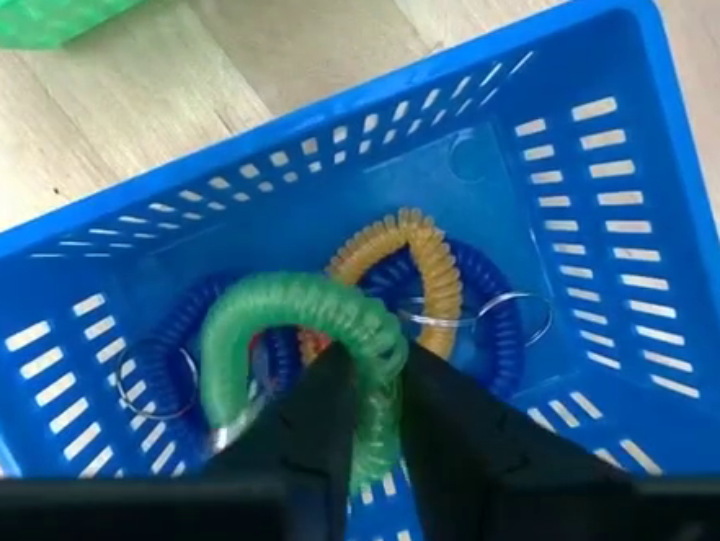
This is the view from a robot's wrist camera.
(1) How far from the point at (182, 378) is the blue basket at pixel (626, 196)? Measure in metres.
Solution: 0.127 m
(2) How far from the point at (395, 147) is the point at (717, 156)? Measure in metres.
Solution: 0.100 m
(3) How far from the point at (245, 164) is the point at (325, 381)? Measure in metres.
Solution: 0.050 m
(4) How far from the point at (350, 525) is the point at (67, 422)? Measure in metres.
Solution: 0.082 m
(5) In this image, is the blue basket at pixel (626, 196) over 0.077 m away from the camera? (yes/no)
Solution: yes
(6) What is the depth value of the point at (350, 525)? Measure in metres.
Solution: 0.152 m
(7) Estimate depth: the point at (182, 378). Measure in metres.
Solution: 0.154 m
